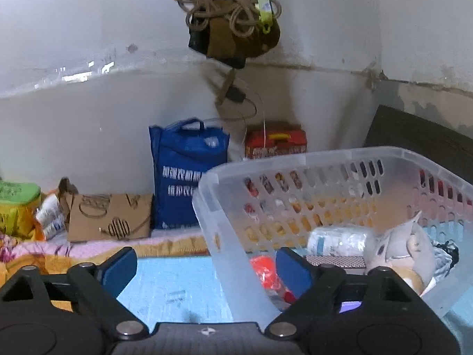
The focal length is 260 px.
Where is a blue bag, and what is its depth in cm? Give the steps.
Pixel: (187, 171)
Endpoints: (188, 118), (192, 226)
Span in pixels = √((192 - 188)² + (226 - 118)²) = 108 px
Physical span ≈ 36.4 cm
Depth = focal length × physical span / span in pixels = 260 × 36.4 / 108 = 87.6 cm
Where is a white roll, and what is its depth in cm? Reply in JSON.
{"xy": [341, 241], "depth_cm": 21.1}
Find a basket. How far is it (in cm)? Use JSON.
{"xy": [327, 159], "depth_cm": 24.3}
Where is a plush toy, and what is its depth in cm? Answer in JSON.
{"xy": [411, 251], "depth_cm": 12.7}
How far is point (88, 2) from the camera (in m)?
0.600
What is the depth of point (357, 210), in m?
0.272
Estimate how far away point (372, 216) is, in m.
0.281
